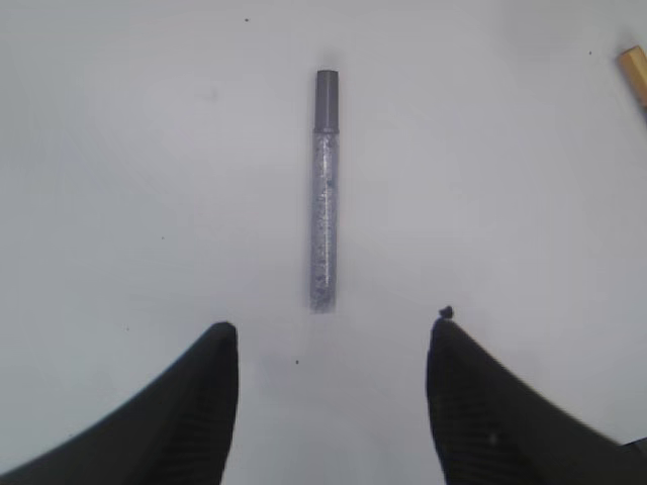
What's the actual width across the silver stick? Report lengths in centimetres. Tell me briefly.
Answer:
About 1.4 cm across.
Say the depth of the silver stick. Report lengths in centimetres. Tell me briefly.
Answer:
I'd say 26.3 cm.
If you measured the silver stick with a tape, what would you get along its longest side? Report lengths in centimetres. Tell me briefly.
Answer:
12.8 cm or so.
